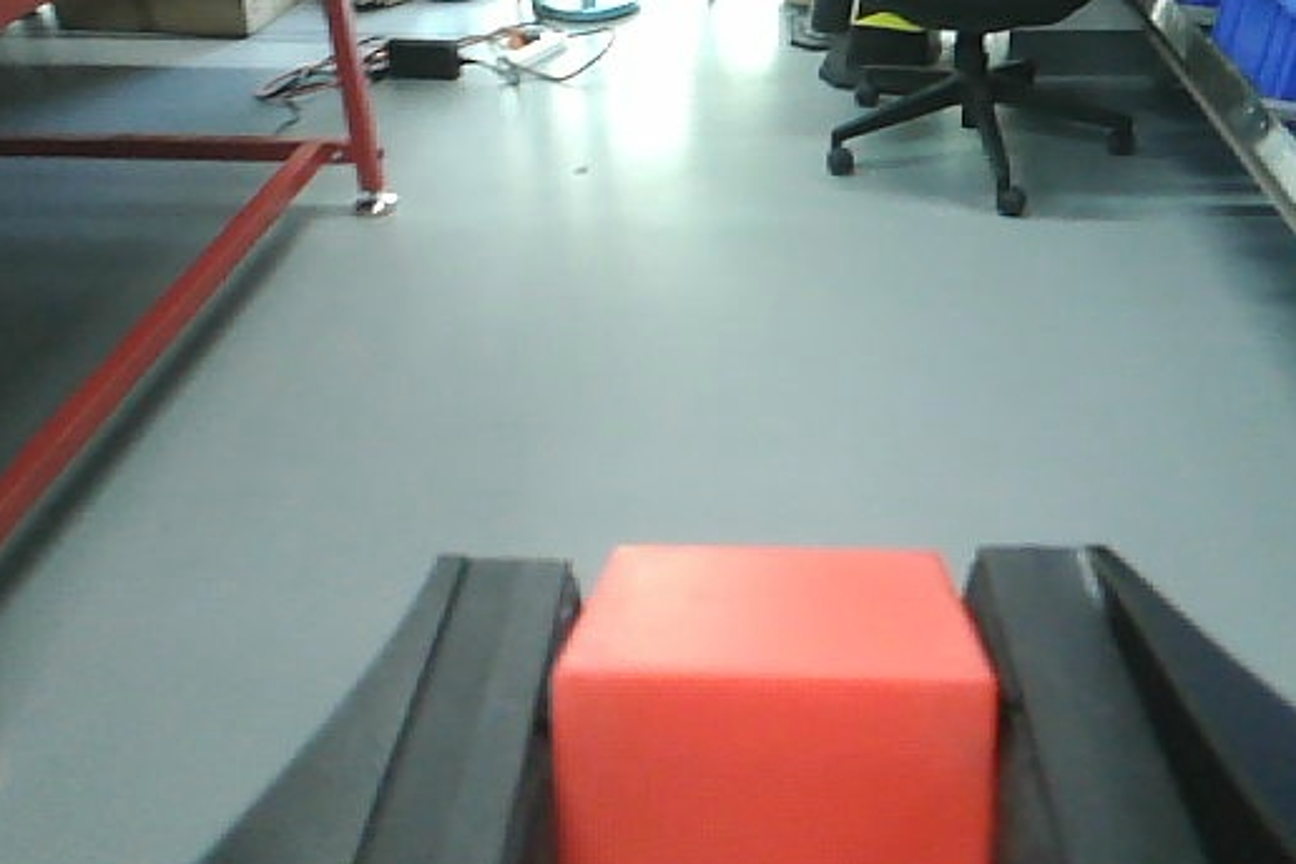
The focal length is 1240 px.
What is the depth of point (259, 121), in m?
2.85
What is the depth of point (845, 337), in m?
2.02
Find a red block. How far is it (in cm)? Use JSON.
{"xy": [772, 714], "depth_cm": 8.8}
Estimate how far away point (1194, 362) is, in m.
1.94
